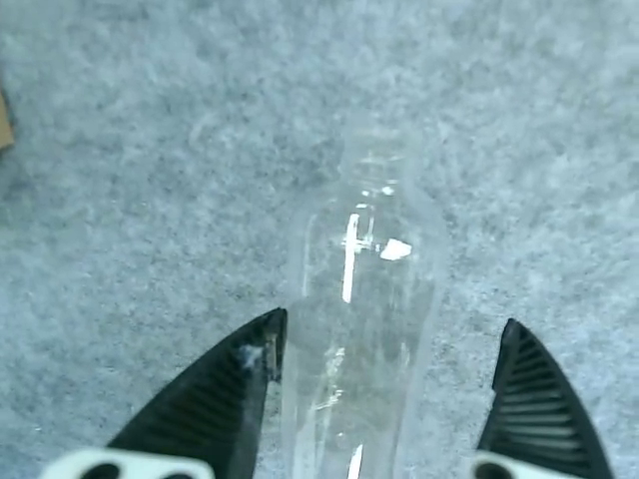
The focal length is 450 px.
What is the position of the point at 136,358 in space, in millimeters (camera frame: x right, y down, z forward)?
(-71, 43, 165)

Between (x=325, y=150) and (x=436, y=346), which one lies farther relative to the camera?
(x=436, y=346)

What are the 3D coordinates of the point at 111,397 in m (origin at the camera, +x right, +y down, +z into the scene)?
(-0.085, 0.061, 0.174)

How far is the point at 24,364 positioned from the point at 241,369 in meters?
0.119

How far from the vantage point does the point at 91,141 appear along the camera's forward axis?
130mm

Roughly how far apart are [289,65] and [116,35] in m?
0.045

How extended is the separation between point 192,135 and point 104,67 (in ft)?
0.091

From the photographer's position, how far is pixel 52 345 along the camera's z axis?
0.164m

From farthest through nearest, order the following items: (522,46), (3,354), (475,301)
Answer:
(3,354), (475,301), (522,46)

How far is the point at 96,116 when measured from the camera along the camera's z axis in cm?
12.6

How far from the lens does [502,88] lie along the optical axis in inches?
4.63

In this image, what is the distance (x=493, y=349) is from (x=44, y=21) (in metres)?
0.165

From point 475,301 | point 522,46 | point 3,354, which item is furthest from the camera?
point 3,354

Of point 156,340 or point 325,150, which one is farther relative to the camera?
point 156,340

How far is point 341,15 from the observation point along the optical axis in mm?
112

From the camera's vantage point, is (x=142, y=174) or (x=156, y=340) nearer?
(x=142, y=174)

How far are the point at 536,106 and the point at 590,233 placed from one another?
4.3 cm

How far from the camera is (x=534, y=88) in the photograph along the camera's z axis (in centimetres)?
11.7

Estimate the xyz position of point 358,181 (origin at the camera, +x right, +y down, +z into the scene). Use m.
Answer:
(0.008, -0.017, 0.130)

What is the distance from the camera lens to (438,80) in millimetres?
117

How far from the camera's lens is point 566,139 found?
0.122 m

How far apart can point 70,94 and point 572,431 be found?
0.470 ft

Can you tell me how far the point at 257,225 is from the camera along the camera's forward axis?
0.138 meters
